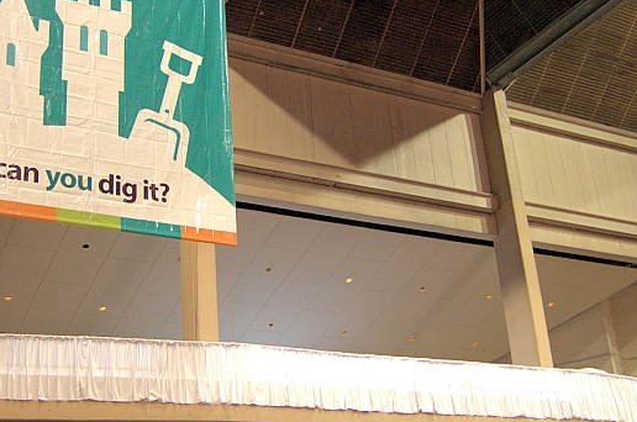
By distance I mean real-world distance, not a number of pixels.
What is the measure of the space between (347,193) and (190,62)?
1004cm

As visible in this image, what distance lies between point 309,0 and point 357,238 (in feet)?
20.6

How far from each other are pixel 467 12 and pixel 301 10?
15.2ft

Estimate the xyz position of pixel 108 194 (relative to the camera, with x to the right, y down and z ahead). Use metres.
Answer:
(-2.42, -0.19, 10.35)

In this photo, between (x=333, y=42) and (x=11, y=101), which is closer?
(x=11, y=101)

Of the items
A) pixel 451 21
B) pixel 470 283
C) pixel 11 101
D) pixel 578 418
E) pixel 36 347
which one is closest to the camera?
pixel 11 101

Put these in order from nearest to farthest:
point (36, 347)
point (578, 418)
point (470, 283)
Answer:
1. point (36, 347)
2. point (578, 418)
3. point (470, 283)

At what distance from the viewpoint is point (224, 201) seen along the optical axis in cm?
1136

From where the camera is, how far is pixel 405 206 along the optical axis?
72.9 ft

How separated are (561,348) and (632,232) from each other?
20.8 ft

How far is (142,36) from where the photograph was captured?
37.7 ft

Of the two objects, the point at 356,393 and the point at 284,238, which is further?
the point at 284,238

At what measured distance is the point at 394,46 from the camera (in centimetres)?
2287

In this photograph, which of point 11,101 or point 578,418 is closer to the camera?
point 11,101

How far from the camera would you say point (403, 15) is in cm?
2259

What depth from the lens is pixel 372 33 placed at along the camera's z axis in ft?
73.7

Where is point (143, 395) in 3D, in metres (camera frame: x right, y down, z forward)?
(-3.02, 3.18, 15.73)

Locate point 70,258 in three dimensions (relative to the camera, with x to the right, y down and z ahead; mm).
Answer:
(-6175, 1179, 22476)

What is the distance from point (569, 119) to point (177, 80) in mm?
16632

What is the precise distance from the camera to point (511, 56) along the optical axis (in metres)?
23.4

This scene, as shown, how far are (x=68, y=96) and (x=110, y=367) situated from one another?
6476 millimetres

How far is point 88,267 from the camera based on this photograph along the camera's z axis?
23059 millimetres

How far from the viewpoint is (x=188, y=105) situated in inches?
456
